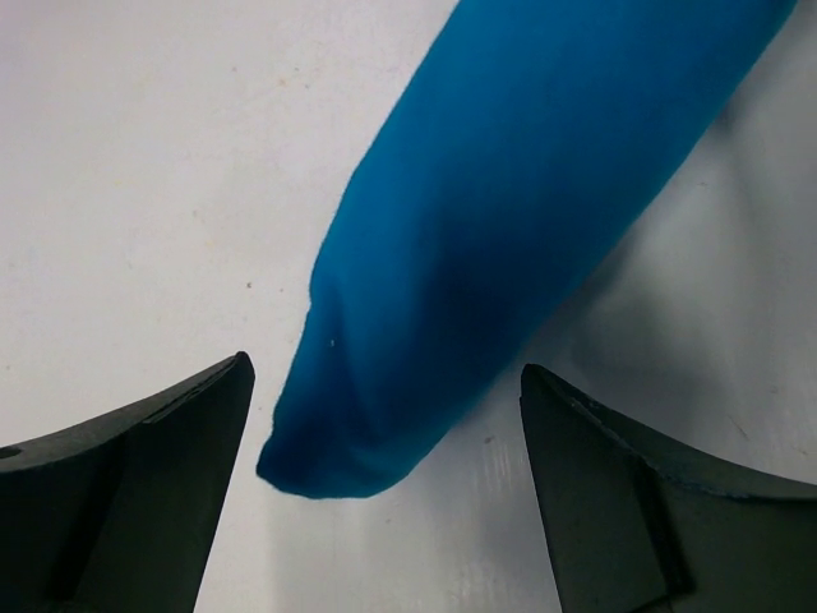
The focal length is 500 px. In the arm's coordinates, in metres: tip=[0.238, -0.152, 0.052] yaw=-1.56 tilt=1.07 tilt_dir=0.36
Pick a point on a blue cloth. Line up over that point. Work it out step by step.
Blue cloth: pixel (545, 118)
Spot straight below the gripper: (386, 369)
Offset right in the image ≈ 0.053 m
Offset up in the image ≈ 0.059 m
Image right, in the arm's axes = (cos(yaw), sin(yaw)) = (cos(-1.56), sin(-1.56)) = (0.011, -1.000)
Image up, in the arm's axes = (-sin(yaw), cos(yaw)) = (1.000, 0.011)
Move = offset right * image right + offset up * image up = 0.053 * (0.011, -1.000) + 0.059 * (1.000, 0.011) = (0.060, -0.052) m
New position = tip + move = (0.238, -0.152) + (0.060, -0.052) = (0.298, -0.204) m
Length of the move = sqrt(0.060^2 + (-0.052)^2) = 0.079 m
Lined up before moving (within 0.02 m)? 0.079 >= 0.02, so no
